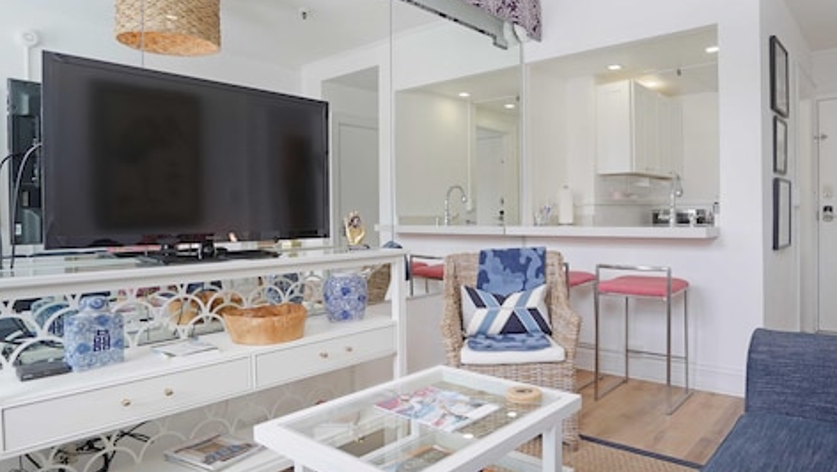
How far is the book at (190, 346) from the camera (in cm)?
191.0
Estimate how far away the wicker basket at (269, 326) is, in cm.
202.7
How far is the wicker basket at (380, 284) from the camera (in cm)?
268.2
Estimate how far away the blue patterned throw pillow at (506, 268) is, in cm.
288.1
